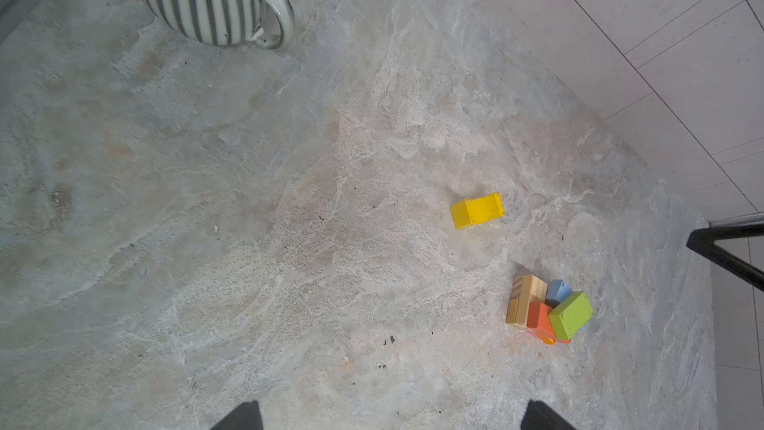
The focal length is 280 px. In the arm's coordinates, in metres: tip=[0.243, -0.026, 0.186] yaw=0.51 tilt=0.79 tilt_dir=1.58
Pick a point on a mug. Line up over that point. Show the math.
Mug: at (216, 13)
Where the gripper would land: (298, 356)
Offset right in the image ≈ -0.085 m
Offset up in the image ≈ 0.245 m
Image right, in the arm's axes = (cos(yaw), sin(yaw)) = (cos(0.51), sin(0.51)) = (0.873, 0.488)
Image up, in the arm's axes = (-sin(yaw), cos(yaw)) = (-0.488, 0.873)
Move = offset right × image right + offset up × image up = -0.085 × (0.873, 0.488) + 0.245 × (-0.488, 0.873) = (-0.194, 0.172) m
New position = tip + move = (0.243, -0.026) + (-0.194, 0.172) = (0.049, 0.146) m
Length of the move = √((-0.194)² + 0.172²) = 0.259 m
Lined up already (within 0.02 m)? 0.259 ≥ 0.02, so no
